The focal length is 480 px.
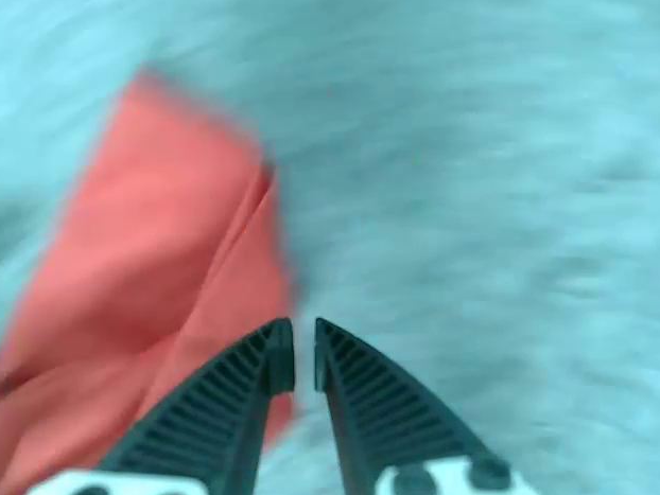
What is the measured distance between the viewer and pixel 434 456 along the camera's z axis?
81 millimetres

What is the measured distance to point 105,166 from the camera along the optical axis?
0.169m

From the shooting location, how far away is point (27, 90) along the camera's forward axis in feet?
0.539

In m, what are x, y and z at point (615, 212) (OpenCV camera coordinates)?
(0.101, -0.012, 0.171)

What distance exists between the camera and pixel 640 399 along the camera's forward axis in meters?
0.188

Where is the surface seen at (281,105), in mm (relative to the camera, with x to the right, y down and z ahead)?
(-17, -49, 164)

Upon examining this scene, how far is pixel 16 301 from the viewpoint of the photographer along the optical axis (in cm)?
18.3

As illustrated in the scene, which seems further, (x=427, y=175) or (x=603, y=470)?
(x=603, y=470)

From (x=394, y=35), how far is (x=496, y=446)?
0.161 m

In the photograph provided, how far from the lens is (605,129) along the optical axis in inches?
6.46

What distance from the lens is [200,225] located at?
17.1 centimetres

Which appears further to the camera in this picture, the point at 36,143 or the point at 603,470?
the point at 603,470

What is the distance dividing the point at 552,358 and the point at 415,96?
0.111 m

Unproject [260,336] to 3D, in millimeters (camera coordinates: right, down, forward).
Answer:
(-17, 22, 120)

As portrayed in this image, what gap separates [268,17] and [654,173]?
0.141 m

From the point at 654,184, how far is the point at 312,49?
12.7 centimetres

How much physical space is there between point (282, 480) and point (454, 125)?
0.512 feet

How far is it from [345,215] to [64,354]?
121mm

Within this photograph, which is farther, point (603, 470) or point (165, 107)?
point (603, 470)

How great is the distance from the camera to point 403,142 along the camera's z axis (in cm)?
16.6

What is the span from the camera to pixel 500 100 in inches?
6.40
